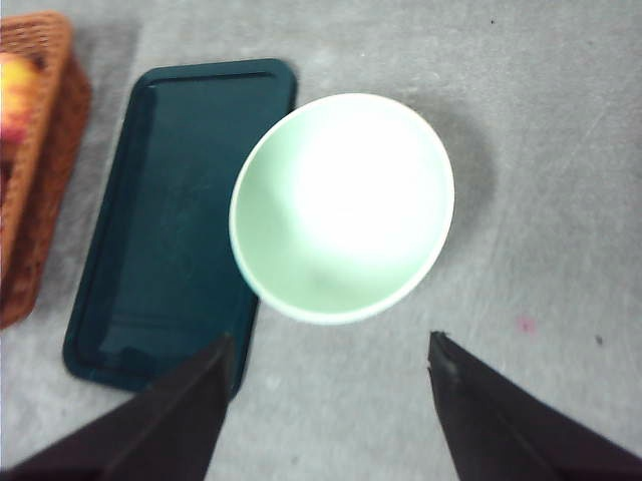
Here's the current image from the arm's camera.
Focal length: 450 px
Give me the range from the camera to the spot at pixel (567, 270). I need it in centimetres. 26.3
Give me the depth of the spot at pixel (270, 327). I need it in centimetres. 31.9
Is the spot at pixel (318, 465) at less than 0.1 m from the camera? no
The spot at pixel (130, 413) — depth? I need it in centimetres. 8.3
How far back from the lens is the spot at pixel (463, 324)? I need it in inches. 10.8
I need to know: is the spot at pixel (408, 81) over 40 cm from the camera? no
